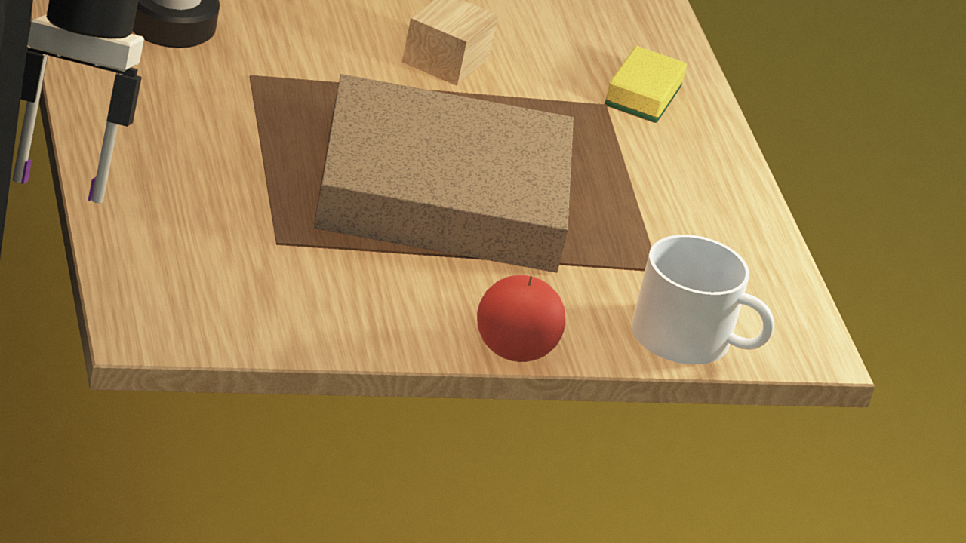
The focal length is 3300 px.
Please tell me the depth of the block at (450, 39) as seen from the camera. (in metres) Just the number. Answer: 3.24
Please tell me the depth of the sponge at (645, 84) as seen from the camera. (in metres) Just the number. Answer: 3.28
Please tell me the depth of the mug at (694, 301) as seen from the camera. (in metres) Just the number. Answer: 2.91
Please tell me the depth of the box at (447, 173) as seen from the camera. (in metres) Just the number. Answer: 3.03
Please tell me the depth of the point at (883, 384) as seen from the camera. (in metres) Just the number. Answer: 4.07
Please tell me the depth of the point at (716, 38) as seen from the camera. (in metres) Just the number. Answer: 4.70
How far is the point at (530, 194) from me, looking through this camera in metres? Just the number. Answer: 3.03
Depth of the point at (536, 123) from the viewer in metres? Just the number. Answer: 3.13
